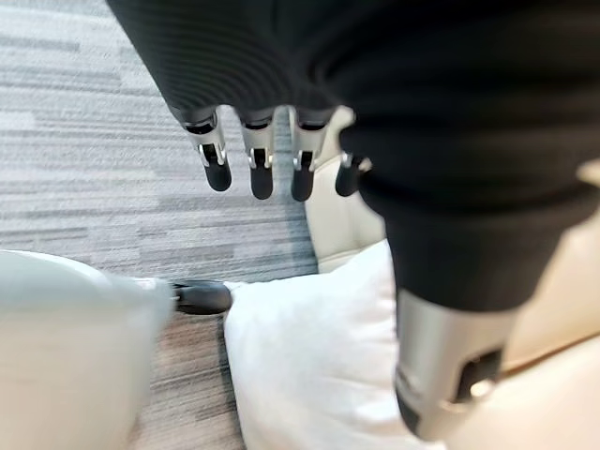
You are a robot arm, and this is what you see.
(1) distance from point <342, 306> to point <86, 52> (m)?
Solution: 0.738 m
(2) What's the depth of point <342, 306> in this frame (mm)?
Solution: 403 mm
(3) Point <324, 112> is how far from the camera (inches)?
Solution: 3.9 in
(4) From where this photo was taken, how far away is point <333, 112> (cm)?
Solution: 9.9 cm
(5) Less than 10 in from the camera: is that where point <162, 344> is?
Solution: No
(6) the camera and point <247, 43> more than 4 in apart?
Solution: No
